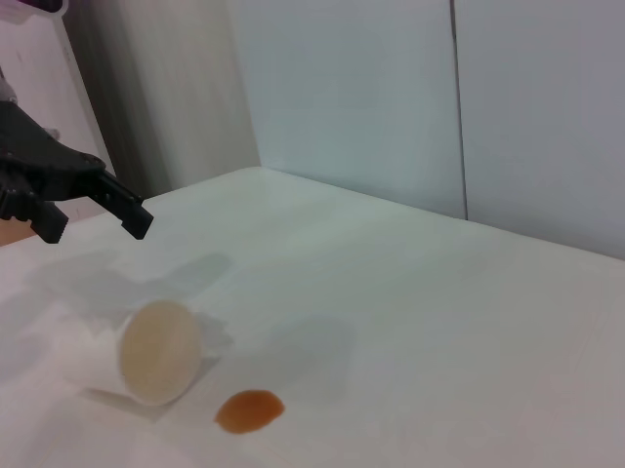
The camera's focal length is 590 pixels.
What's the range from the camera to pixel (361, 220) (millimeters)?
Approx. 655 mm
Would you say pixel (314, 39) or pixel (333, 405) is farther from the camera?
Pixel (314, 39)
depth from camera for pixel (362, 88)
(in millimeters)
Approx. 666 mm
